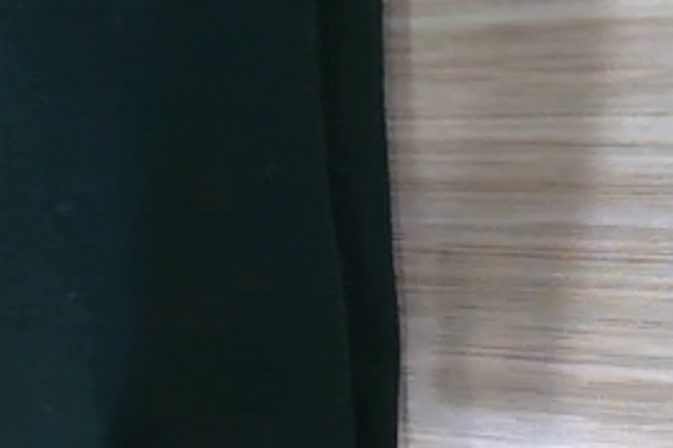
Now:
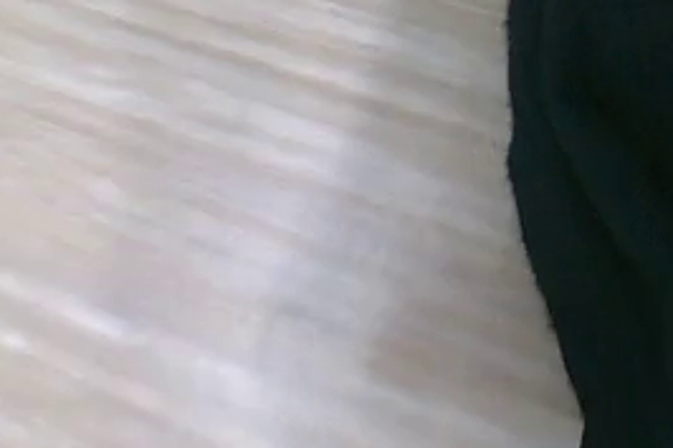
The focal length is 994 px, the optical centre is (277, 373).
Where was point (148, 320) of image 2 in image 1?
out of view
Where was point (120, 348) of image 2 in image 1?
out of view
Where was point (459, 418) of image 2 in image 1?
out of view
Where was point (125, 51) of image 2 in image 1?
out of view
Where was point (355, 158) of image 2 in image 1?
out of view
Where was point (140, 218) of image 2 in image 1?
out of view
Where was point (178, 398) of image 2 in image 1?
out of view
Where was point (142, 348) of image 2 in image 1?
out of view
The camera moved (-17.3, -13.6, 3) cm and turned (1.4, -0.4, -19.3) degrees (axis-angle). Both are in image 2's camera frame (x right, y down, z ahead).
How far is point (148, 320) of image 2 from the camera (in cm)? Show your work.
Match in image 1: out of view, so can't triangulate
Estimated depth ≈ 19.8 cm
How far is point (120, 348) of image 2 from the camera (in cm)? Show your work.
Match in image 1: out of view, so can't triangulate
Estimated depth ≈ 20.3 cm
